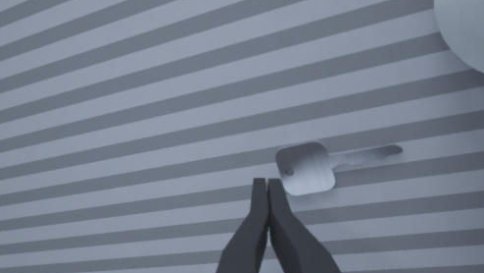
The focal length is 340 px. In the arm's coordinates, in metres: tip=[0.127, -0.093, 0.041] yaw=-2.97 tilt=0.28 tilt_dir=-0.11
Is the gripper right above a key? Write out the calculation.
Key: at (320, 165)
Going straight down, the gripper lands at: (273, 175)
Error right in the picture: about 0.022 m
Error up in the picture: about 0.009 m
Picture right, in the arm's axes = (cos(yaw), sin(yaw)) = (cos(-2.97), sin(-2.97)) = (-0.985, -0.171)
Picture up, in the arm's axes = (-sin(yaw), cos(yaw)) = (0.171, -0.985)
Move = error right * picture right + error up * picture up = 0.022 * (-0.985, -0.171) + 0.009 * (0.171, -0.985) = (-0.020, -0.013) m
Goal = tip + move = (0.127, -0.093) + (-0.020, -0.013) = (0.107, -0.106) m
Distance to move = sqrt((-0.020)^2 + (-0.013)^2) = 0.024 m
Lined up (within 0.02 m)? 0.024 >= 0.02, so no
